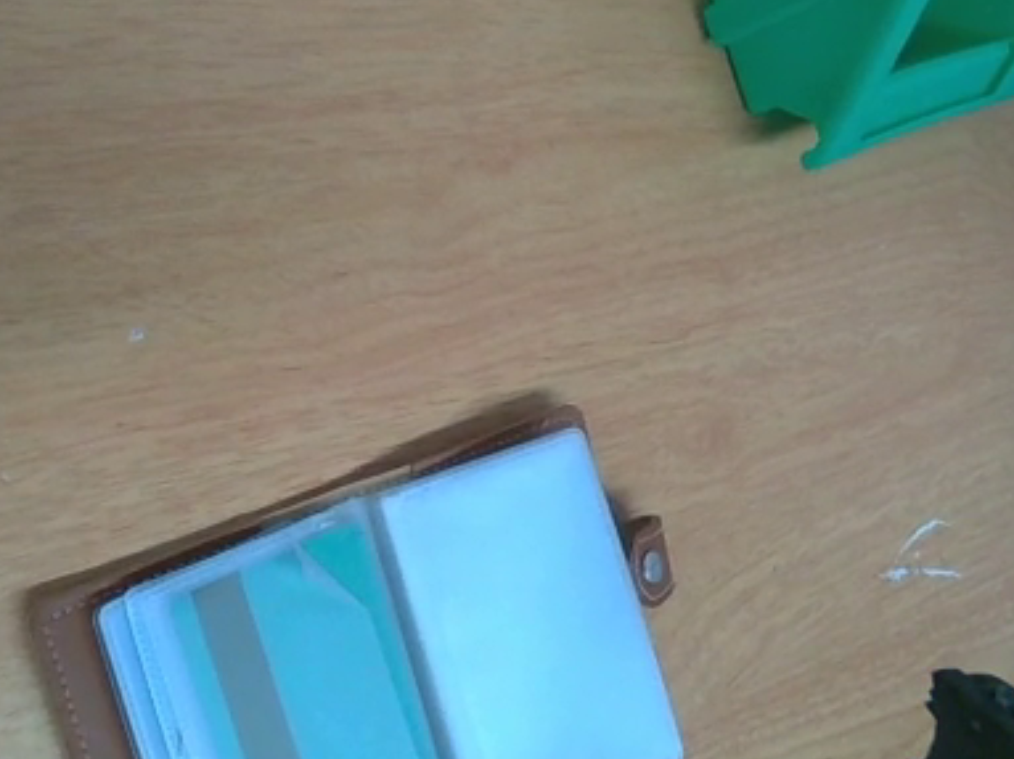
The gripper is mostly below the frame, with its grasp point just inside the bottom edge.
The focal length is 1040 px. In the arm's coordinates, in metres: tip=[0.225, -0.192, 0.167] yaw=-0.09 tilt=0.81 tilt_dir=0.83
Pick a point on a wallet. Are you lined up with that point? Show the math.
Wallet: pixel (342, 686)
Where the gripper would land if lowered vertically: (48, 611)
Offset right in the image ≈ 0.069 m
Offset up in the image ≈ -0.019 m
Image right, in the arm's axes = (cos(yaw), sin(yaw)) = (cos(-0.09), sin(-0.09)) = (0.996, -0.090)
Image up, in the arm's axes = (-sin(yaw), cos(yaw)) = (0.090, 0.996)
Move = offset right × image right + offset up × image up = 0.069 × (0.996, -0.090) + (-0.019) × (0.090, 0.996) = (0.067, -0.025) m
Goal = tip + move = (0.225, -0.192) + (0.067, -0.025) = (0.292, -0.217) m
Distance to move = √(0.067² + (-0.025)²) = 0.072 m
Lined up (within 0.02 m)? 0.072 ≥ 0.02, so no
